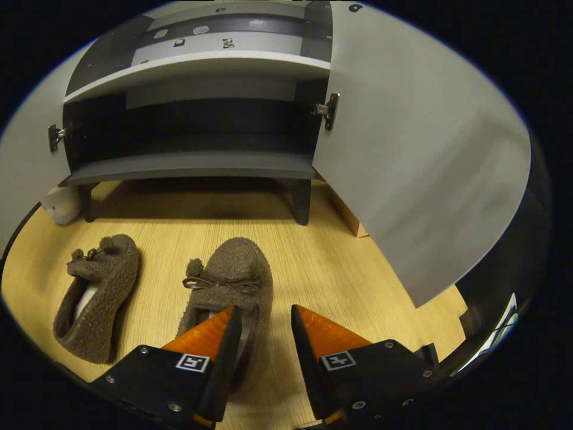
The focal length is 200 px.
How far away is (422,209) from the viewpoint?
0.117 metres

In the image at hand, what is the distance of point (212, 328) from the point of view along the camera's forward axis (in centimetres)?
9.5

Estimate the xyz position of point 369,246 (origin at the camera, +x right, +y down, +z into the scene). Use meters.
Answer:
(0.172, 0.071, 0.362)

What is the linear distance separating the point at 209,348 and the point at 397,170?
0.632ft

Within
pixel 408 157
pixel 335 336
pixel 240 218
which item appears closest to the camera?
pixel 335 336

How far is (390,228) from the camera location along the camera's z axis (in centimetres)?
15.0

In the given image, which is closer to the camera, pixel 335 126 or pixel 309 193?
pixel 335 126

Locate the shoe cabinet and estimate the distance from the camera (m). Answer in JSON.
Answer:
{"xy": [190, 167], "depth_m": 0.233}

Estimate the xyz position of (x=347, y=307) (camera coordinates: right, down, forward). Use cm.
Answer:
(9.5, 15.2, 24.2)

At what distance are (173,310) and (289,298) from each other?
160 mm

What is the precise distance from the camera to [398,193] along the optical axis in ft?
0.459

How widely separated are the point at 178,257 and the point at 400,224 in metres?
0.295

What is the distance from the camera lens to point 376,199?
6.52 inches

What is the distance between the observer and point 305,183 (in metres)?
0.330

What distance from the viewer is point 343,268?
306mm

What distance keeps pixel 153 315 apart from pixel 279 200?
0.360 meters

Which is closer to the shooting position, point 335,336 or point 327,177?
point 335,336

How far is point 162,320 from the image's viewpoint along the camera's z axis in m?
0.167
